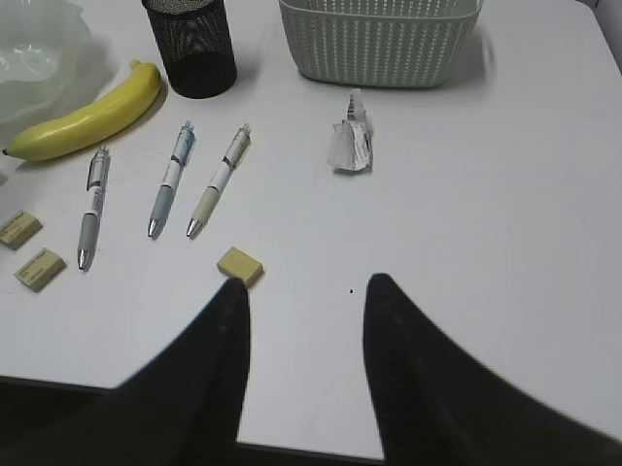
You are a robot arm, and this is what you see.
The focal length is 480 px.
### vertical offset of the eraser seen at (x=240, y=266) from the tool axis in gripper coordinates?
Down by 12.1 centimeters.

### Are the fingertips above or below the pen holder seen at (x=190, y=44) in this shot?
Below.

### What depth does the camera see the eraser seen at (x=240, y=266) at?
Roughly 38.0 centimeters.

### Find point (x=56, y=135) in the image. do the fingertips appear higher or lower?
Lower.

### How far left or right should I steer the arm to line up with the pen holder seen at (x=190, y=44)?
Left by 11.2 centimeters.

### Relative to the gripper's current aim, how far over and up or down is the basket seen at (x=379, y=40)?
Right by 7.8 centimeters, then up by 3.5 centimeters.

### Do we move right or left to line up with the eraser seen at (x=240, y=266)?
Left.

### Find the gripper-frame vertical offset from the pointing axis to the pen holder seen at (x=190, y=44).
Up by 3.0 centimeters.

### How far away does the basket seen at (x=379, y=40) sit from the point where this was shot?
Roughly 47.3 centimeters.

